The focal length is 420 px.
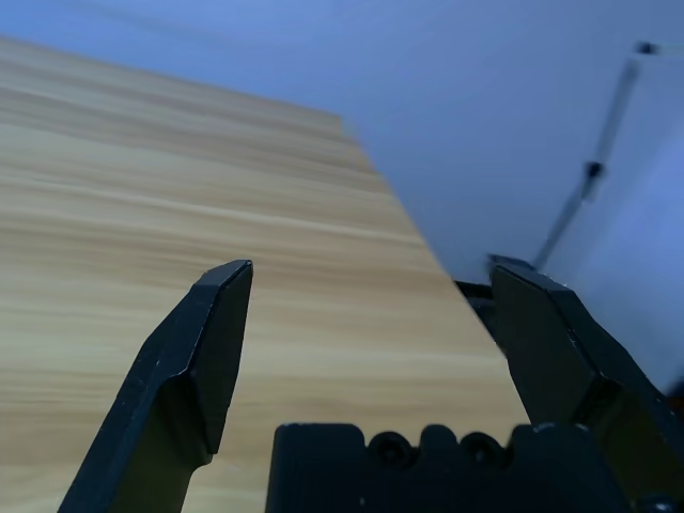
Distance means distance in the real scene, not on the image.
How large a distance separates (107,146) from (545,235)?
5.303 ft

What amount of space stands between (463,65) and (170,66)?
0.829 meters

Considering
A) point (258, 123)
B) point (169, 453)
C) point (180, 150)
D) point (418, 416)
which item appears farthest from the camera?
point (258, 123)

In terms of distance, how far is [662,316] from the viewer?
147.4 centimetres

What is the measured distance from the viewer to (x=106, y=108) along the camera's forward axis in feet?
2.459

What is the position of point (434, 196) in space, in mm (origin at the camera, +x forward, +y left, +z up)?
(1463, -350, 212)

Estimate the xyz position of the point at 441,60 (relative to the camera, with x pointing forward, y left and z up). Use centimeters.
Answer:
(122.1, -31.7, 57.7)

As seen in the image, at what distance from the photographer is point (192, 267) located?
0.395 metres

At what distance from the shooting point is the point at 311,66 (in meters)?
1.142

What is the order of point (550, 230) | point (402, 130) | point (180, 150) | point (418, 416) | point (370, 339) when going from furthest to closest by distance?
point (550, 230)
point (402, 130)
point (180, 150)
point (370, 339)
point (418, 416)

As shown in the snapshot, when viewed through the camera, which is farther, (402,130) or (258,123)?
(402,130)

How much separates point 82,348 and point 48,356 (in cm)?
1.9

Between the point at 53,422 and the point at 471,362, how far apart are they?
12.19 inches

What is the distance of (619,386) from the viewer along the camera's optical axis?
76 millimetres

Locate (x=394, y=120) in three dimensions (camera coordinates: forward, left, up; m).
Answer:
(1.280, -0.186, 0.418)

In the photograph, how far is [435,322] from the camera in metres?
0.411

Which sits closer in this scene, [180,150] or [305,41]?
[180,150]

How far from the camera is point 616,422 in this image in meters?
0.078

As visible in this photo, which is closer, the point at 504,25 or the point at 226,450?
the point at 226,450

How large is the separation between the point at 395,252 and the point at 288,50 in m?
0.818

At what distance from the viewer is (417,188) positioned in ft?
4.690

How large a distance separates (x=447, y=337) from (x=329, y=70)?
3.205 feet

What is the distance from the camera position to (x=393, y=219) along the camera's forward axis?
620 mm
